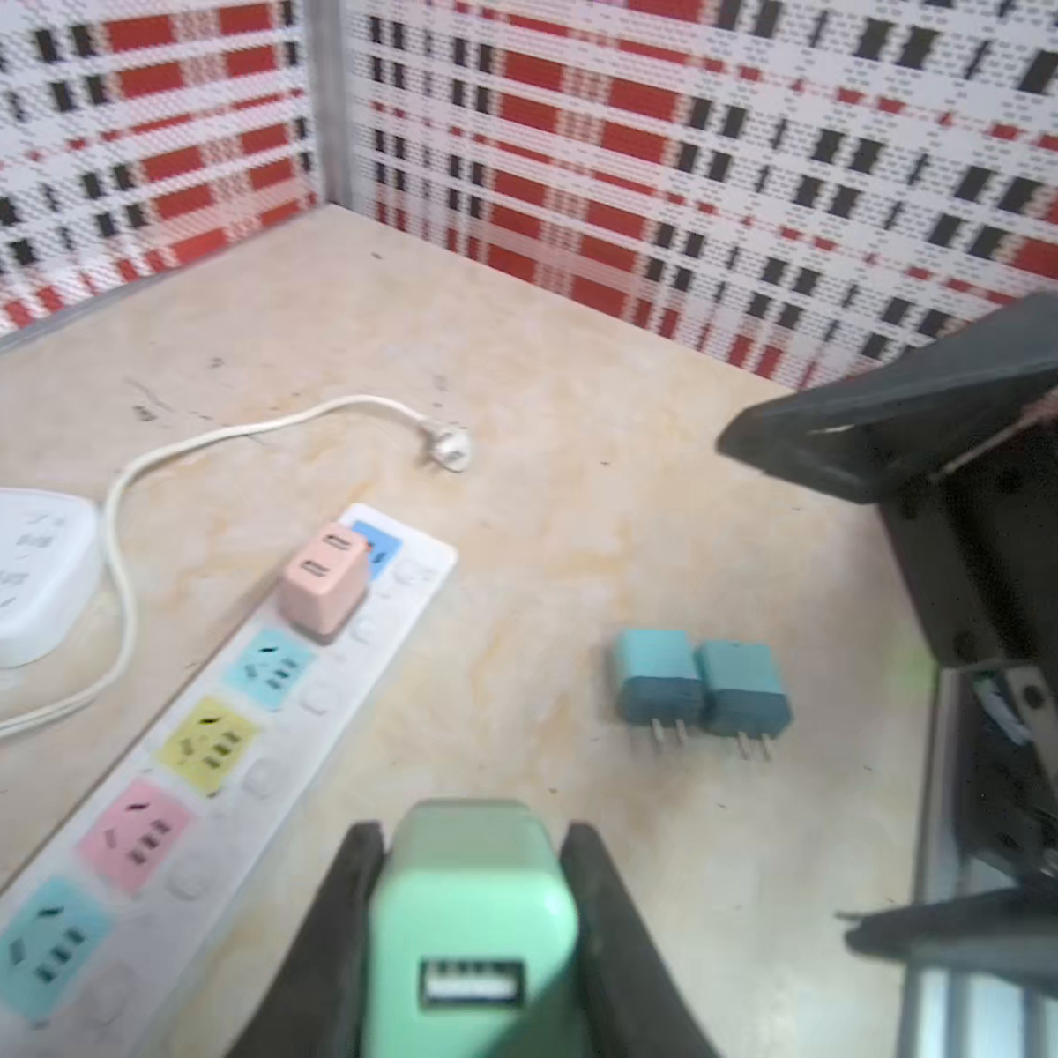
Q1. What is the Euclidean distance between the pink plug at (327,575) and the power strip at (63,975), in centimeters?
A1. Approximately 16.8 centimeters.

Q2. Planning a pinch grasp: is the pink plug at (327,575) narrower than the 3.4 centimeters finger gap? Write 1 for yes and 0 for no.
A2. 0

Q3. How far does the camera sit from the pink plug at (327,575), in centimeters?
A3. Estimated at 28.4 centimeters.

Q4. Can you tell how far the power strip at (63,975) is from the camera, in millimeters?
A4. I'd say 218 millimeters.

